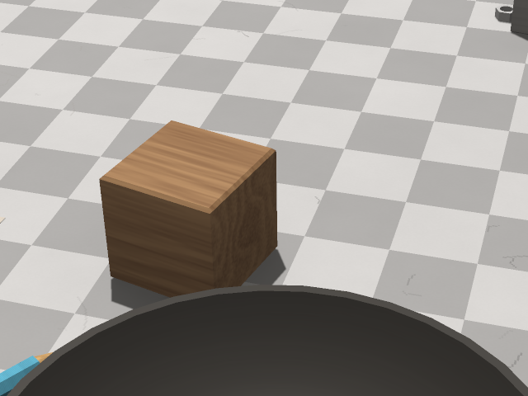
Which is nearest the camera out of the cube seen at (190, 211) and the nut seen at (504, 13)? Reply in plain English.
That's the cube.
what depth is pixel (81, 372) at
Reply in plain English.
The depth is 33.3 cm.
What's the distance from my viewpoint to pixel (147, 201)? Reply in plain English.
Maybe 38.3 cm.
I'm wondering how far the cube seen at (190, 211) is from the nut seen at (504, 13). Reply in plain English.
Roughly 27.0 cm.
